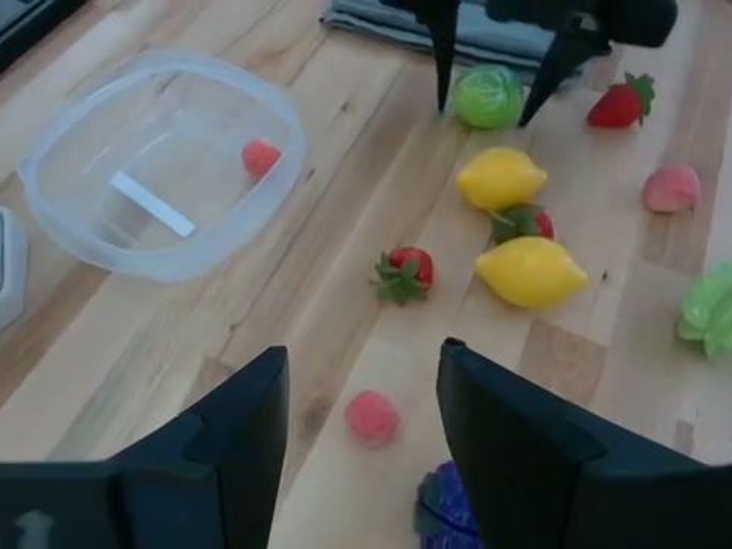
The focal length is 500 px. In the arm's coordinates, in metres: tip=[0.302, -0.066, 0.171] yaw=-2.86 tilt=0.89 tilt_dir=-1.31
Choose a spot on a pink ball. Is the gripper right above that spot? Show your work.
Pink ball: pixel (372, 417)
Going straight down, the gripper lands at: (326, 490)
Gap right in the picture ≈ 0.025 m
Gap up in the picture ≈ 0.035 m
Picture right, in the arm's axes = (cos(yaw), sin(yaw)) = (cos(-2.86), sin(-2.86)) = (-0.961, -0.278)
Picture up, in the arm's axes = (-sin(yaw), cos(yaw)) = (0.278, -0.961)
Move = gap right · picture right + gap up · picture up = 0.025 · (-0.961, -0.278) + 0.035 · (0.278, -0.961) = (-0.014, -0.041) m
Goal = tip + move = (0.302, -0.066) + (-0.014, -0.041) = (0.288, -0.107) m
Length of the move = √((-0.014)² + (-0.041)²) = 0.043 m
Lined up (within 0.02 m)? 0.043 ≥ 0.02, so no
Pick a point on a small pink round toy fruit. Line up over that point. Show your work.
Small pink round toy fruit: pixel (670, 191)
Going straight down, the gripper lands at: (326, 490)
Gap right in the picture ≈ 0.235 m
Gap up in the picture ≈ 0.183 m
Picture right, in the arm's axes = (cos(yaw), sin(yaw)) = (cos(-2.86), sin(-2.86)) = (-0.961, -0.278)
Picture up, in the arm's axes = (-sin(yaw), cos(yaw)) = (0.278, -0.961)
Move = gap right · picture right + gap up · picture up = 0.235 · (-0.961, -0.278) + 0.183 · (0.278, -0.961) = (-0.175, -0.241) m
Goal = tip + move = (0.302, -0.066) + (-0.175, -0.241) = (0.127, -0.307) m
Length of the move = √((-0.175)² + (-0.241)²) = 0.298 m
Already lined up (within 0.02 m)? 0.298 ≥ 0.02, so no
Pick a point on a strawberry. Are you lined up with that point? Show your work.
Strawberry: pixel (622, 107)
Going straight down, the gripper lands at: (326, 490)
Gap right in the picture ≈ 0.227 m
Gap up in the picture ≈ 0.261 m
Picture right, in the arm's axes = (cos(yaw), sin(yaw)) = (cos(-2.86), sin(-2.86)) = (-0.961, -0.278)
Picture up, in the arm's axes = (-sin(yaw), cos(yaw)) = (0.278, -0.961)
Move = gap right · picture right + gap up · picture up = 0.227 · (-0.961, -0.278) + 0.261 · (0.278, -0.961) = (-0.146, -0.314) m
Goal = tip + move = (0.302, -0.066) + (-0.146, -0.314) = (0.156, -0.380) m
Length of the move = √((-0.146)² + (-0.314)²) = 0.346 m
Lined up (within 0.02 m)? 0.346 ≥ 0.02, so no
